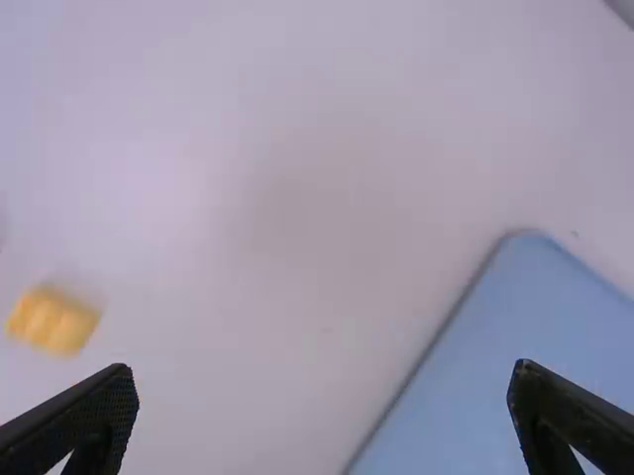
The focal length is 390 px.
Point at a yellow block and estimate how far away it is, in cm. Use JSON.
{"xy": [53, 319], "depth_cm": 26.7}
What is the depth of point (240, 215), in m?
0.292
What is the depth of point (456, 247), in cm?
32.7
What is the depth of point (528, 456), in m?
0.086
